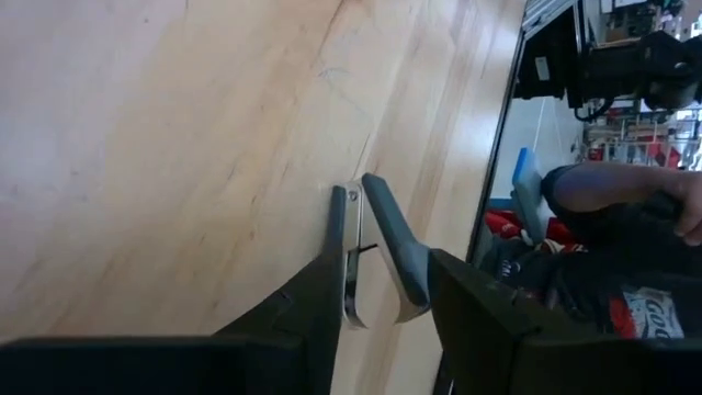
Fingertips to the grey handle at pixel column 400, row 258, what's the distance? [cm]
0.7 centimetres.

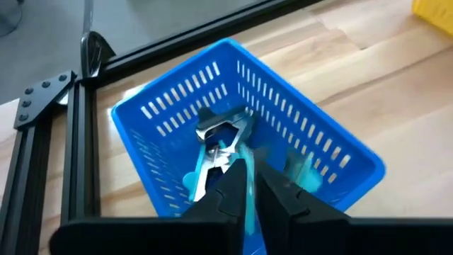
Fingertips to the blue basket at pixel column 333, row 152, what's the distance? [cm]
6.0 centimetres.

